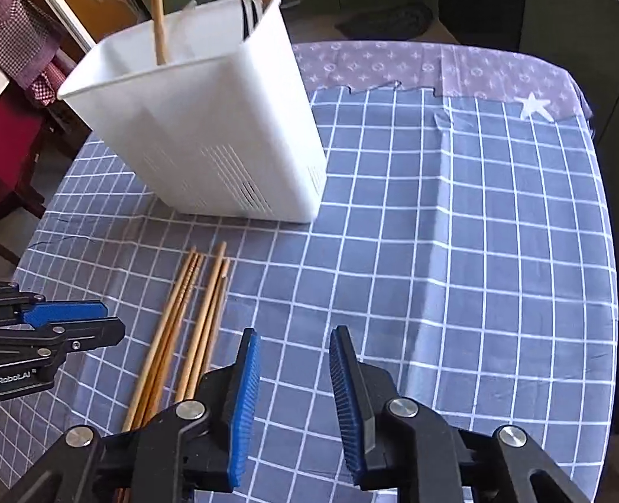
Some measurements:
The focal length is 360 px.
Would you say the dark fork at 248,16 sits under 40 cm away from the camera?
Yes
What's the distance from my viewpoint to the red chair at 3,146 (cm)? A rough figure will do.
92 cm
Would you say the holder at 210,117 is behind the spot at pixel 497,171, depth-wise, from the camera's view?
No
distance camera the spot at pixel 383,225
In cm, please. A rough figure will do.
26 cm
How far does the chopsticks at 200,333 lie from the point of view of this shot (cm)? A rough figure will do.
25 cm
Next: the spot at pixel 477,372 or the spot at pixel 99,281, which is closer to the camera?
The spot at pixel 477,372
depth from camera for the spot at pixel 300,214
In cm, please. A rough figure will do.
26 cm
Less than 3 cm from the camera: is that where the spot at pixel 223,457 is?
No
